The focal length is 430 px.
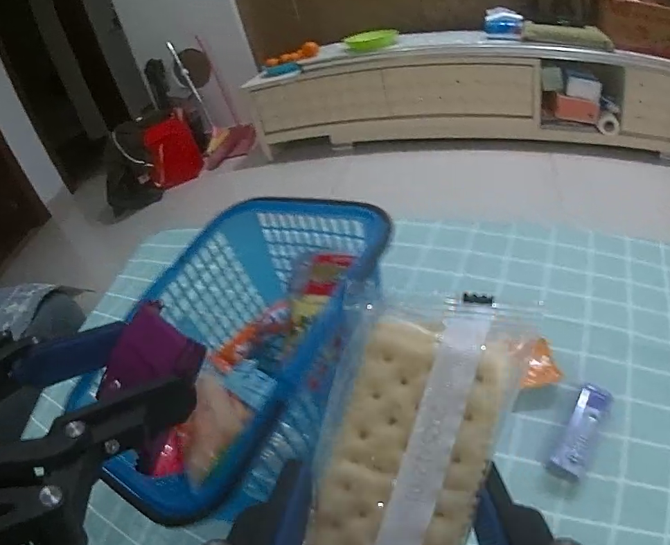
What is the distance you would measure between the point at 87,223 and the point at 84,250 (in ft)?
1.068

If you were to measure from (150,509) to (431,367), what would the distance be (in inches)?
6.98

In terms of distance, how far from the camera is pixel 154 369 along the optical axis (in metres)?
0.140

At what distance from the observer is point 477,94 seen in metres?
1.377

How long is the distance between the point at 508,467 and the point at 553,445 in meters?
0.040

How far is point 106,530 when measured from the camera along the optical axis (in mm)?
307

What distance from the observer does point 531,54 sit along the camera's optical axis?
3.935ft

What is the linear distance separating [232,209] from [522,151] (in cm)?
135.2

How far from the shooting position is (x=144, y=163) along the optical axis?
71.20 inches

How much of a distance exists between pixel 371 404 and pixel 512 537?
0.050m

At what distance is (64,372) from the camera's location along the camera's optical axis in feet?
0.493

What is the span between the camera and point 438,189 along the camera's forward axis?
1.347 metres

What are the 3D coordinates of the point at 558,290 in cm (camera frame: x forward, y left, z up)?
(37.9, -21.9, -1.0)

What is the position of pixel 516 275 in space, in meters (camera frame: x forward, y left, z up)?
(0.406, -0.183, 0.002)

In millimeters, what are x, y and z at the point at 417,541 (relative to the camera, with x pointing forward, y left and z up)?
(86, -19, -64)

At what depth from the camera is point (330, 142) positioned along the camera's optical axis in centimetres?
180.3

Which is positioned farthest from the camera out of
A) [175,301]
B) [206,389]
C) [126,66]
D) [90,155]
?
[90,155]

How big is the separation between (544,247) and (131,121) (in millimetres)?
1992

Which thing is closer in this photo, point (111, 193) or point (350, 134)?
point (350, 134)

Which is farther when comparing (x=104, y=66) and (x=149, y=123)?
(x=104, y=66)

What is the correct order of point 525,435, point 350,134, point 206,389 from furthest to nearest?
1. point 350,134
2. point 206,389
3. point 525,435

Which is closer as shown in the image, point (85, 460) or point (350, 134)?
point (85, 460)

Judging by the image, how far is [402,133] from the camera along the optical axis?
1.577 metres
